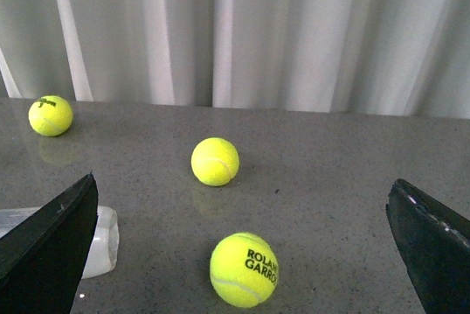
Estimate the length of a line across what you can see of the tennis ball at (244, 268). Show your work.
True span ≈ 6.6 cm
Edges: (212, 285), (273, 255)
Span in the image = √((273 - 212)² + (285 - 255)²) = 68 px
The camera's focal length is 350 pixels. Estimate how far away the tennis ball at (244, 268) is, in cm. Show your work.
Depth = focal length × true span / span in the image = 350 × 6.6 / 68 = 34.0 cm
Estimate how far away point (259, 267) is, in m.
0.323
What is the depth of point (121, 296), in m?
0.356
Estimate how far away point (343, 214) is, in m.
0.460
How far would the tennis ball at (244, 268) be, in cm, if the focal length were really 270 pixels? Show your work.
Depth = focal length × true span / span in the image = 270 × 6.6 / 68 = 26.2 cm
